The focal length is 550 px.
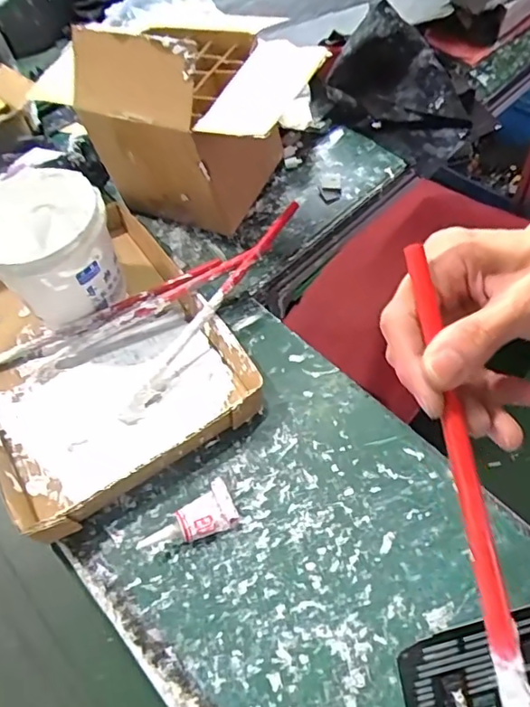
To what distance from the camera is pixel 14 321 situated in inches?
22.50

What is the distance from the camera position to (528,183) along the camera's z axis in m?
1.118

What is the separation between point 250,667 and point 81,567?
156 mm

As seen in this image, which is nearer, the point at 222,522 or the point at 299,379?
the point at 222,522

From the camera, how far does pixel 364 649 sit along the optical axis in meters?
0.399

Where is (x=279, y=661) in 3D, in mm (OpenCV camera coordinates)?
(10, 224, 400)

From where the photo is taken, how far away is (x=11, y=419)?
1.677 ft

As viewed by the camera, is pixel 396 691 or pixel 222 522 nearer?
pixel 396 691

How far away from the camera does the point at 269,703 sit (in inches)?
15.24

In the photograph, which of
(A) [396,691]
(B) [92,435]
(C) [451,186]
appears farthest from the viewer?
(C) [451,186]

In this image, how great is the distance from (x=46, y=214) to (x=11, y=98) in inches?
9.32

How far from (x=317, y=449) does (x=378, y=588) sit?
12.0cm

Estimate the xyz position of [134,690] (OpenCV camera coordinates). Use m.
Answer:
(-0.097, 0.249, 0.407)

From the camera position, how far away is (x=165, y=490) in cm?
47.3

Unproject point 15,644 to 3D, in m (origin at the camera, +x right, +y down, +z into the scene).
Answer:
(-0.195, 0.227, 0.430)

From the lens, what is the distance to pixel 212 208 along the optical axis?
1.853ft

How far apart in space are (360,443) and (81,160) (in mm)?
431

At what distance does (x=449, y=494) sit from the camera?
45.2 centimetres

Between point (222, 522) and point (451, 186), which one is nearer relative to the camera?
point (222, 522)

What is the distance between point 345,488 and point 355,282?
2.505 feet

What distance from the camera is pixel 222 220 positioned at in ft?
1.917

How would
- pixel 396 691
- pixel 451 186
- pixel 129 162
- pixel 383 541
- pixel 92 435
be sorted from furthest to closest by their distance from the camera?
pixel 451 186, pixel 129 162, pixel 92 435, pixel 383 541, pixel 396 691

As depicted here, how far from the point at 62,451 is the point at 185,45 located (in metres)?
0.358
